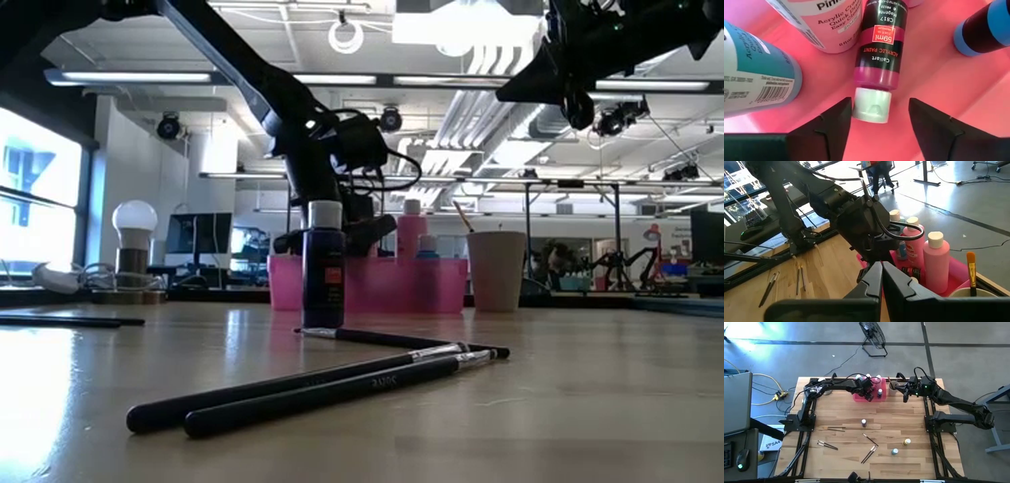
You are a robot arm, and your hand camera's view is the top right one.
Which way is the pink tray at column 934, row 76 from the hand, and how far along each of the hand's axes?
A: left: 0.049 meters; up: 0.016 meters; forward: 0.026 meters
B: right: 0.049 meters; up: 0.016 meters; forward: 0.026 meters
B
